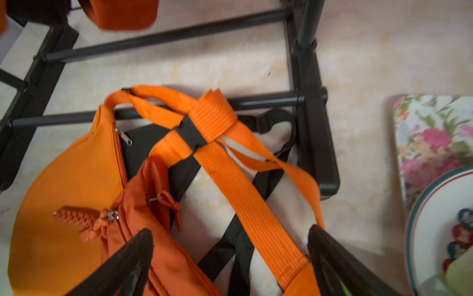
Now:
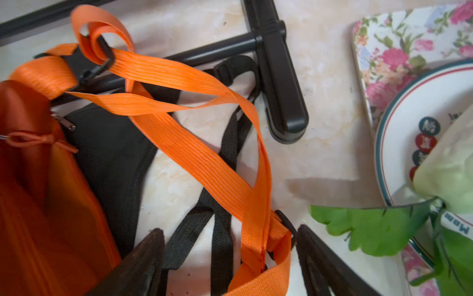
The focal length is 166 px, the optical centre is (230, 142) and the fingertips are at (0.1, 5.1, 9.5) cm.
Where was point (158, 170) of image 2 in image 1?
[191, 195]
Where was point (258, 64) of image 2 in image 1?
[296, 118]
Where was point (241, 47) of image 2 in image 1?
[283, 102]
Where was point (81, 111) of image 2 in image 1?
[139, 130]
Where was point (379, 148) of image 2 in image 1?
[410, 230]
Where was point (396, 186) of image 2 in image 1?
[427, 276]
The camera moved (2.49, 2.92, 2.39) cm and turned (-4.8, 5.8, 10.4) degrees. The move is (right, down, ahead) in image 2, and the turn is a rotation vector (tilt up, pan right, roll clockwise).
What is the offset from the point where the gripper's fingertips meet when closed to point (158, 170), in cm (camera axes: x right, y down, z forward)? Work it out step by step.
In image 1: (191, 195)
Lens distortion: small
Corrected for the turn = (191, 195) rotated by (4.8, -5.8, -10.4) degrees = (183, 189)
Disparity in x = 183 − 158 = 25 px
Pixels from centre = 183 − 230 = -47 px
Depth = (focal length × move right − pixels from centre × move ahead) ÷ disparity = (166 × 2.49 − (-47) × 2.39) ÷ 25 = (413.34 − (-112.33)) ÷ 25 = 525.67 ÷ 25 = 21.0 cm
Right of the camera ≈ -9.1 cm
Down from the camera ≈ 3.3 cm
Offset = (right, down, depth) − fingertips = (-9.1, 3.3, 21.0) − (0.1, 5.1, 9.5) = (-9.2, -1.8, 11.5) cm
Between the fingers? no
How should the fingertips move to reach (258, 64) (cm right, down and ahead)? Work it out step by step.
In image 1: (296, 118)
Lens distortion: small, but non-square pixels can throw off triangulation
Depth ≈ 20.6 cm
Right of the camera ≈ 3.5 cm
Down from the camera ≈ -9.0 cm
Offset = (right, down, depth) − fingertips = (3.5, -9.0, 20.6) − (0.1, 5.1, 9.5) = (3.4, -14.1, 11.1) cm
Between the fingers? no
